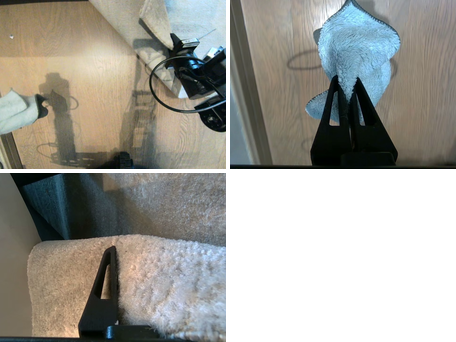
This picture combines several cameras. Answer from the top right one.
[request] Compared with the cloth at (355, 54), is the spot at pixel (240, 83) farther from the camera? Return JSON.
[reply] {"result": true}
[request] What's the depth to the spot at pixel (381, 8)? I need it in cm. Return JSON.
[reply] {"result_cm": 34}
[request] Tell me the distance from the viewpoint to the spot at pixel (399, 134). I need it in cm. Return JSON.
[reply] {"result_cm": 48}
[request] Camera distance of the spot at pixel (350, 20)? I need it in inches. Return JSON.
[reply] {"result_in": 6}
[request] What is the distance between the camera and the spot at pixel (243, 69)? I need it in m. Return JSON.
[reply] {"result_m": 0.37}
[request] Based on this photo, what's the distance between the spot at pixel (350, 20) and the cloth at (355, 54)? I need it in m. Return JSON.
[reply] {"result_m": 0.04}
